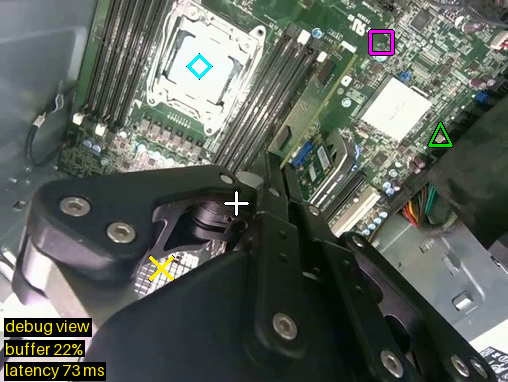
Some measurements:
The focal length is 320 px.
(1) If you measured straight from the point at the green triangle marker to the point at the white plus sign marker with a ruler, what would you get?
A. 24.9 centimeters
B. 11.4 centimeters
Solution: A
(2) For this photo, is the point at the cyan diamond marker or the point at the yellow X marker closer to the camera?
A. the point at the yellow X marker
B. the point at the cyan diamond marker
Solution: B
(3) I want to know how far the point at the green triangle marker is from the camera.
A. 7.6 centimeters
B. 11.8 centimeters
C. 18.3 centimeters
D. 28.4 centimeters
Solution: D
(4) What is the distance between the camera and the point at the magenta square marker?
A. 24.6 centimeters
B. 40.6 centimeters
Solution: A
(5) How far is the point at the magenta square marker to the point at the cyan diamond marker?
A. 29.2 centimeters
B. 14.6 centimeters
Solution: B
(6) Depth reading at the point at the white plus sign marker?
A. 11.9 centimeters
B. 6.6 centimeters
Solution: A
